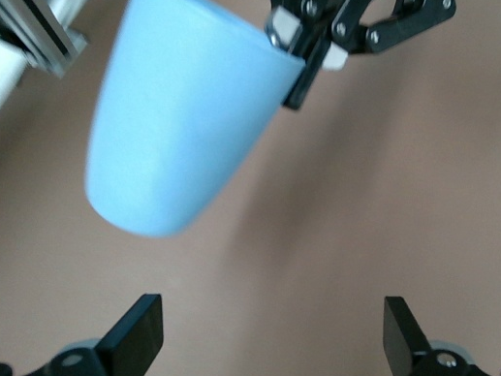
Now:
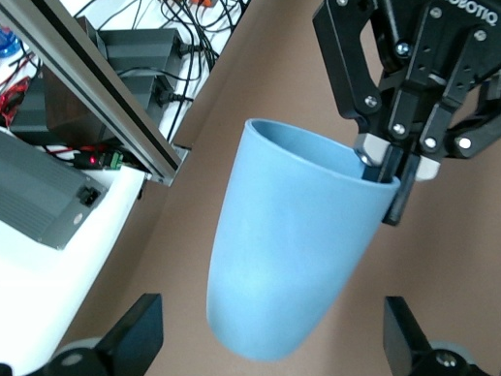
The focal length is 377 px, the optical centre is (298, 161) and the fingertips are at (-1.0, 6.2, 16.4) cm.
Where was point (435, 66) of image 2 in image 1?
out of view
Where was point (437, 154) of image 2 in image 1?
[347, 44]
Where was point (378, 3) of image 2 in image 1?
out of view
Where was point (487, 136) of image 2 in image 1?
[397, 34]
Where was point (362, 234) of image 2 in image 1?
[261, 106]
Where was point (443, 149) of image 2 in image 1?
[353, 40]
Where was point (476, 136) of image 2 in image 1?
[387, 32]
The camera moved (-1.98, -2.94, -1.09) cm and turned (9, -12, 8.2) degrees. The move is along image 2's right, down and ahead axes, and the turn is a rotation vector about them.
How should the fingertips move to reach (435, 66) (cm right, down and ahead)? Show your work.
Same point in image 1: out of view, so can't triangulate
Depth: about 20.7 cm
Right of the camera = (x - centre x) * depth / focal length = (435 - 298) * 20.7 / 377 = 7.5 cm
Down from the camera = (y - centre y) * depth / focal length = (66 - 161) * 20.7 / 377 = -5.2 cm
Offset = (right, down, depth) - fingertips = (7.5, -5.2, 20.7) - (-1.0, 6.2, 16.4) = (8.5, -11.4, 4.3) cm
Between the fingers? no
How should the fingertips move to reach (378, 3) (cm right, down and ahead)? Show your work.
Same point in image 1: out of view, so can't triangulate
Depth: about 21.3 cm
Right of the camera = (x - centre x) * depth / focal length = (378 - 298) * 21.3 / 377 = 4.5 cm
Down from the camera = (y - centre y) * depth / focal length = (3 - 161) * 21.3 / 377 = -8.9 cm
Offset = (right, down, depth) - fingertips = (4.5, -8.9, 21.3) - (-1.0, 6.2, 16.4) = (5.5, -15.1, 4.9) cm
Between the fingers? no
